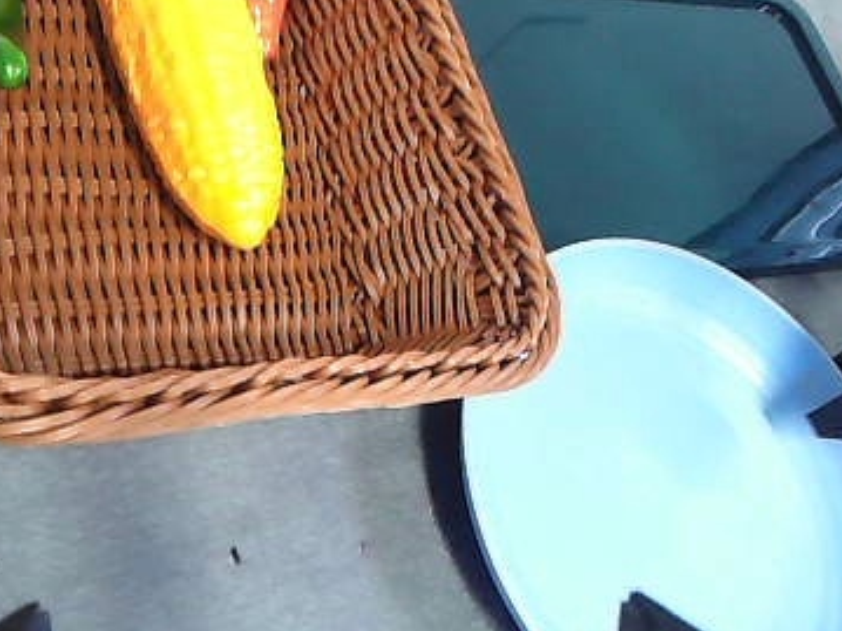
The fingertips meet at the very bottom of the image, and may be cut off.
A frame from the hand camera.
Q: How deep is the bumpy orange-yellow corn cob located at (186, 38) relative to the fingertips, in the gripper's pointing direction in cm?
A: around 23.3 cm
Q: whats the distance gripper tips -> the brown wicker basket located at (437, 207)
I need it in cm.
A: around 24.5 cm
Q: What two moves in the plane at right angles to the fingers would put the TCP in line with the bumpy orange-yellow corn cob located at (186, 38) in cm?
A: left 4.7 cm; up 5.2 cm
